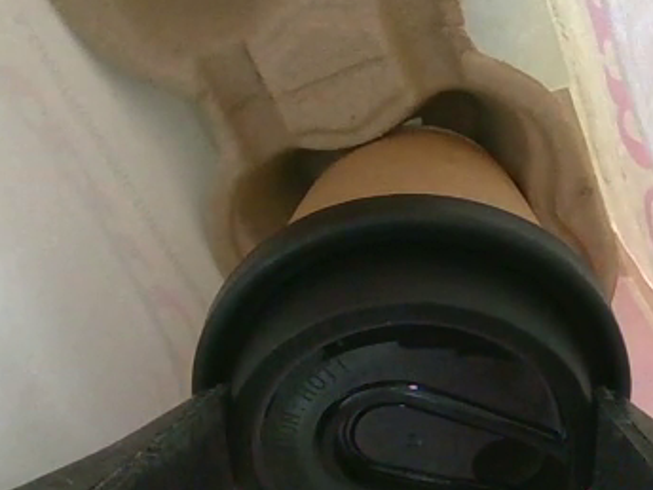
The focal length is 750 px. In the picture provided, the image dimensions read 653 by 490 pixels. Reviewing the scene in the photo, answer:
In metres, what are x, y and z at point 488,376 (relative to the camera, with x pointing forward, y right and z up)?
(0.129, 0.029, -0.023)

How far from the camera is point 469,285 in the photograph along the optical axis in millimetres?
125

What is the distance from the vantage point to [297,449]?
0.459 ft

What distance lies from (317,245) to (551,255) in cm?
4.2

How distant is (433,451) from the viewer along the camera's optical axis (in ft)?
0.46

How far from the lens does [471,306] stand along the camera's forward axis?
0.12m

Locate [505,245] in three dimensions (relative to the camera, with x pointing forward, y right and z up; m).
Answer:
(0.130, 0.032, 0.000)

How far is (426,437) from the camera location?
138mm

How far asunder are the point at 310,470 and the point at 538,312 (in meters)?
0.05

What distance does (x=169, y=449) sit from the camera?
11.3cm

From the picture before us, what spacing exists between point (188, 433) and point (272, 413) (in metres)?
0.02

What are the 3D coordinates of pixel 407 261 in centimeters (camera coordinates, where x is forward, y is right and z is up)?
(12.9, 1.4, -0.3)

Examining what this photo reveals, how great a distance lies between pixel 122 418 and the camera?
0.759 ft

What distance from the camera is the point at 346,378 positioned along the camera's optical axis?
133 mm

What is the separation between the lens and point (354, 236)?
0.435 ft
